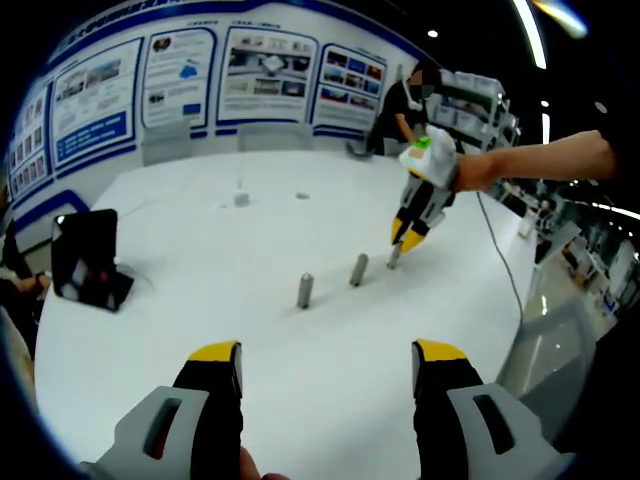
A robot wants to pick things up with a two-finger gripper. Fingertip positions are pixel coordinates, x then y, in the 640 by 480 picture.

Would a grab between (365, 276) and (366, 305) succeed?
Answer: No

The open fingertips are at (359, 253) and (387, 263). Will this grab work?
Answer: No

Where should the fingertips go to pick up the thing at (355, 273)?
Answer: [[342, 264], [374, 278]]

